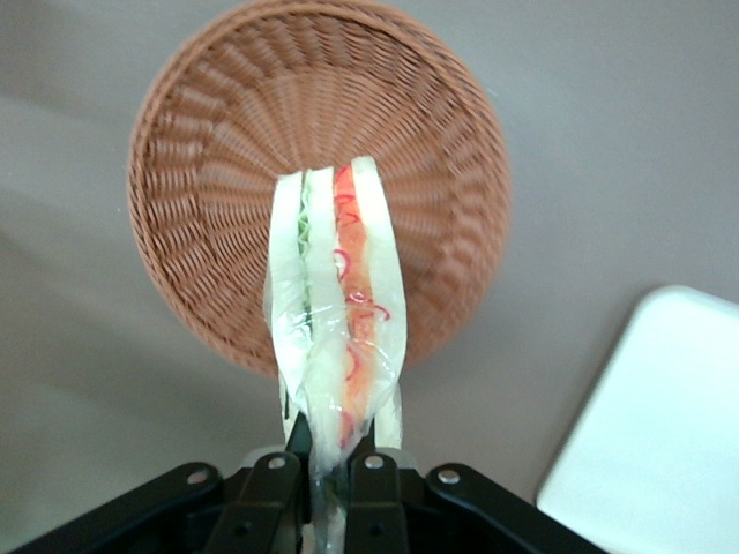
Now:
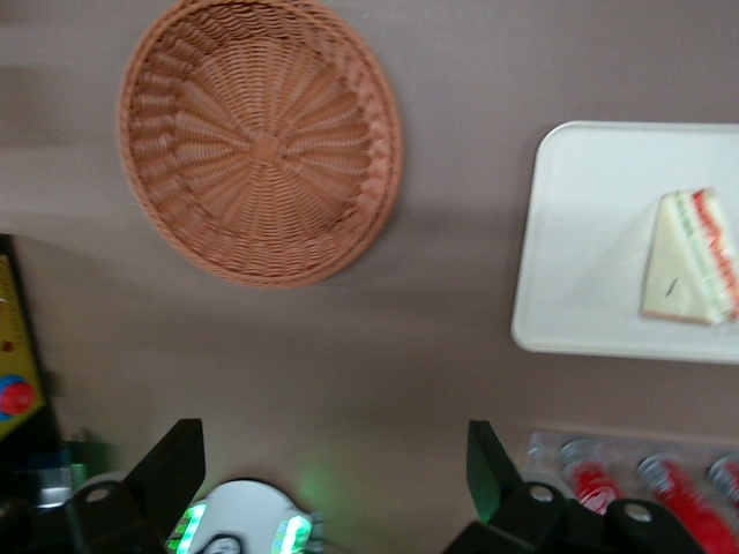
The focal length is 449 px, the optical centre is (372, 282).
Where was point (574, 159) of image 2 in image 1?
[674, 331]
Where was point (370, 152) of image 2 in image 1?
[446, 250]
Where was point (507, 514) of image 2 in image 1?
on the gripper
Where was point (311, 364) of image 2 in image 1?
hidden
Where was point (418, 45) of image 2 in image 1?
[542, 146]
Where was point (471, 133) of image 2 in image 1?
[568, 264]
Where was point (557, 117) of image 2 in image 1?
[670, 278]
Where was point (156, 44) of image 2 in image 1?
[231, 33]
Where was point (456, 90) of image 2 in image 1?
[568, 211]
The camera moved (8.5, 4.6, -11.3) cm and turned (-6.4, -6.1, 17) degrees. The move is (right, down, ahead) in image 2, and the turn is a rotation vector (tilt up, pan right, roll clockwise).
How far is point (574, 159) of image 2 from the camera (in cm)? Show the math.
In image 1: (674, 331)
Lens distortion: small
With the camera's turn undone = (674, 331) rotated by (6.4, 6.1, -17) degrees = (744, 177)
Disparity in x = 744 - 574 = 170 px
Pixels from centre = 744 - 372 = 372 px
Depth = (focal length * move right - pixels from centre * move ahead) / disparity = (449 * 8.5 - 372 * (-11.3)) / 170 = (3816.5 - (-4203.6)) / 170 = 8020.1 / 170 = 47.2 cm
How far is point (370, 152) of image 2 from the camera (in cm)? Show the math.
In image 1: (446, 250)
Lens distortion: small
With the camera's turn undone = (446, 250) rotated by (6.4, 6.1, -17) degrees = (476, 170)
Disparity in x = 476 - 370 = 106 px
Pixels from centre = 476 - 372 = 104 px
Depth = (focal length * move right - pixels from centre * move ahead) / disparity = (449 * 8.5 - 104 * (-11.3)) / 106 = (3816.5 - (-1175.2)) / 106 = 4991.7 / 106 = 47.1 cm
